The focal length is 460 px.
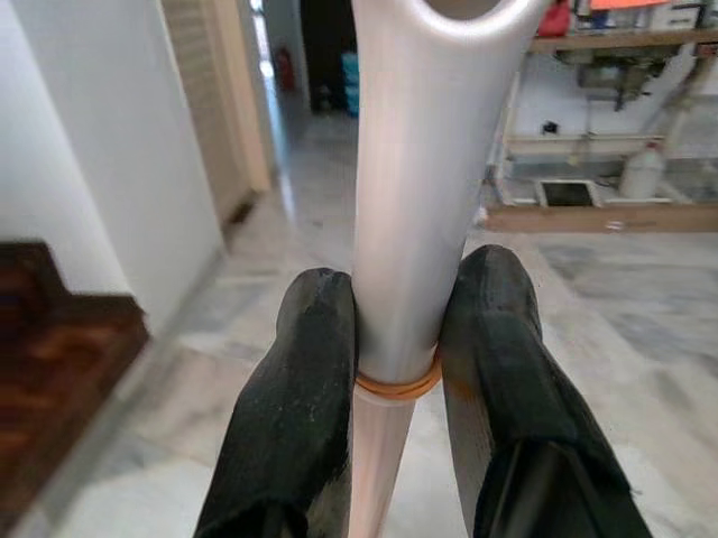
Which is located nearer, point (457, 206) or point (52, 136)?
point (457, 206)

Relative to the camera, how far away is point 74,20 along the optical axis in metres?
0.961

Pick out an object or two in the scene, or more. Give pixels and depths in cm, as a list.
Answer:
- dustpan handle (410, 224): 7.4 cm

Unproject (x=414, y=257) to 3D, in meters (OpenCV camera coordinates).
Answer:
(0.009, -0.002, 0.078)

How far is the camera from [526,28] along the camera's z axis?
0.059m

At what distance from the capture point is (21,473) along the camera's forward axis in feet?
2.691

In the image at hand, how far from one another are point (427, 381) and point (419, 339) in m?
0.018

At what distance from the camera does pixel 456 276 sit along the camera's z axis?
0.086 meters

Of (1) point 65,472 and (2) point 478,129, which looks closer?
(2) point 478,129

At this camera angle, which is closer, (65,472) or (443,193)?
(443,193)

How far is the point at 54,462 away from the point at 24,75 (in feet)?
2.467

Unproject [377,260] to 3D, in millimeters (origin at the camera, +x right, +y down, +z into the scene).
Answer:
(2, -2, 82)

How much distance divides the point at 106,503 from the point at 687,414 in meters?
1.259

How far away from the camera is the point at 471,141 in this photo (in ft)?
0.220

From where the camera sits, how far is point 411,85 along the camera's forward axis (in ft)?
0.205

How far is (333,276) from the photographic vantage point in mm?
92

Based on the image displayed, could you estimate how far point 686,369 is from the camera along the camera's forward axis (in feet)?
3.717
